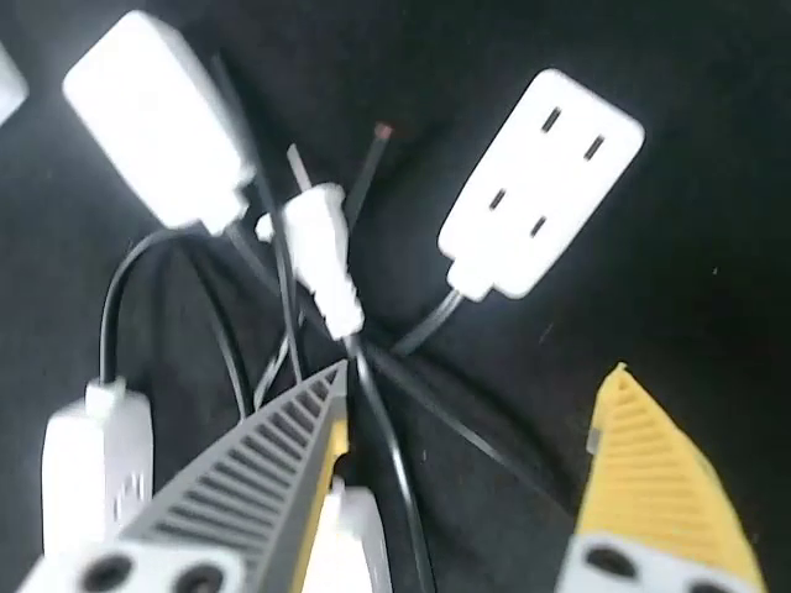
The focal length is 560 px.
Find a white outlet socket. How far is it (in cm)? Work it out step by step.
Pixel: (538, 184)
Opposite edges: (464, 297), (598, 96)
Size in the image = √((598 − 464)² + (297 − 96)²) = 242 px
Actual size ≈ 5.7 cm
Distance from the camera = focal length × actual size / size in the image = 560 × 5.7 / 242 = 13.2 cm
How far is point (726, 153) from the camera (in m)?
0.145
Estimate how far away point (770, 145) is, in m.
0.143
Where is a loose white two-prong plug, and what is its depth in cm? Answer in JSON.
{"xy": [314, 247], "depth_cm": 15.0}
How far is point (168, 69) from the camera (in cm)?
14.6
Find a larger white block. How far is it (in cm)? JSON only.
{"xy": [153, 117], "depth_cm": 14.5}
